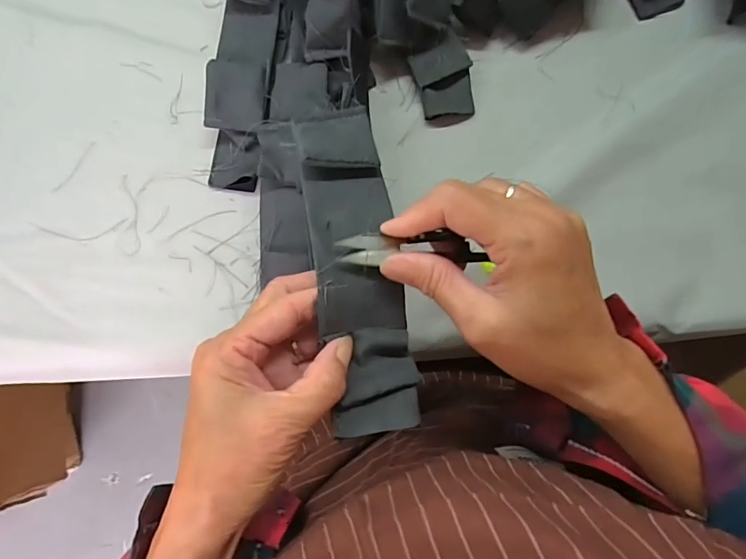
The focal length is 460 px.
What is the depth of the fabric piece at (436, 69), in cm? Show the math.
Endpoints: (447, 31), (472, 114)
True span ≈ 7.0 cm
Apparent span = √((472 − 447)² + (114 − 31)²) = 87 px
Distance = focal length × true span / apparent span = 460 × 7.0 / 87 = 37.0 cm
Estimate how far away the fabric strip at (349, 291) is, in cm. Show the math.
Endpoints: (332, 113), (381, 432)
True span ≈ 17.3 cm
Apparent span = √((381 − 332)² + (432 − 113)²) = 323 px
Distance = focal length × true span / apparent span = 460 × 17.3 / 323 = 24.6 cm
